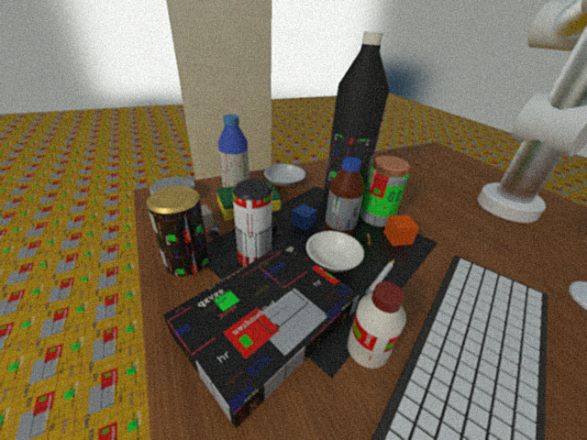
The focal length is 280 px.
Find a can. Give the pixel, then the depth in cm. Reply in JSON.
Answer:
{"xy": [179, 229], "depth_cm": 36.6}

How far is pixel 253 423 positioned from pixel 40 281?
5.701ft

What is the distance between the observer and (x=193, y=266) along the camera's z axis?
1.345 ft

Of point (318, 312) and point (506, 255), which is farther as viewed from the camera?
point (506, 255)

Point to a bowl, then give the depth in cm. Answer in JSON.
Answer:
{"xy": [284, 174], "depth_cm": 69.8}

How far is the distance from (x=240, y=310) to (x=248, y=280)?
47mm

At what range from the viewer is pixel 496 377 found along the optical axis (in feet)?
1.019

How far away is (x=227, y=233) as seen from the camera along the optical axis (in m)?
0.508

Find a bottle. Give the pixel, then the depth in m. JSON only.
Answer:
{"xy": [233, 152], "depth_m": 0.555}

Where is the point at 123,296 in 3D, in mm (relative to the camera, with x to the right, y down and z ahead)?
(-854, 384, 1410)

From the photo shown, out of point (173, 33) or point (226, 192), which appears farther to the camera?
point (173, 33)

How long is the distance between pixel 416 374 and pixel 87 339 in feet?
4.656

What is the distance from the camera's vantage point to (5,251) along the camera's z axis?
161.4cm

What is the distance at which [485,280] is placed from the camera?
0.426 metres

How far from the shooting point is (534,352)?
1.095 ft

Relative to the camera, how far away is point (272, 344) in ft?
1.002

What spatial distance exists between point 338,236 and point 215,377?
0.290 m

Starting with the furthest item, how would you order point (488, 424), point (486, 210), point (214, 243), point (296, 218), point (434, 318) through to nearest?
point (486, 210), point (296, 218), point (214, 243), point (434, 318), point (488, 424)

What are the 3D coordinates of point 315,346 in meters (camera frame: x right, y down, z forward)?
(0.025, 0.150, 0.331)

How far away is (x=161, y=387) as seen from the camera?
0.297 m
